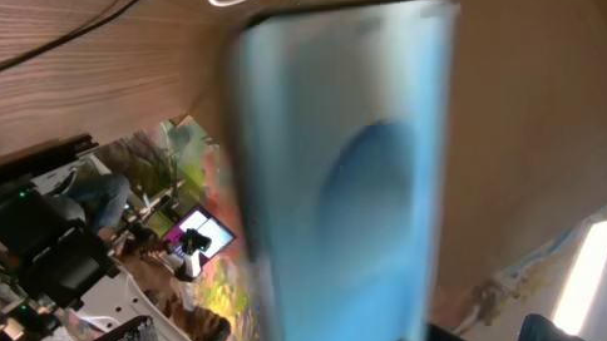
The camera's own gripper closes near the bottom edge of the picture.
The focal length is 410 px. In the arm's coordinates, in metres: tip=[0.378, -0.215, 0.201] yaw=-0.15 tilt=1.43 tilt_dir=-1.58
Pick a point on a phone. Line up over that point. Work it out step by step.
Phone: pixel (340, 191)
Going straight down, the gripper lands at: (266, 269)
Error right in the image ≈ 0.022 m
Error up in the image ≈ -0.016 m (measured in the arm's xy plane; from this camera angle, the point appears above the landing spot)
Image right, in the arm's axes = (cos(yaw), sin(yaw)) = (cos(-0.15), sin(-0.15)) = (0.989, -0.149)
Image up, in the arm's axes = (-sin(yaw), cos(yaw)) = (0.149, 0.989)
Move = error right × image right + error up × image up = 0.022 × (0.989, -0.149) + (-0.016) × (0.149, 0.989) = (0.019, -0.019) m
Target = tip + move = (0.378, -0.215) + (0.019, -0.019) = (0.397, -0.234) m
Distance to move = √(0.019² + (-0.019)²) = 0.027 m
Lined up before moving (within 0.02 m)? 0.027 ≥ 0.02, so no
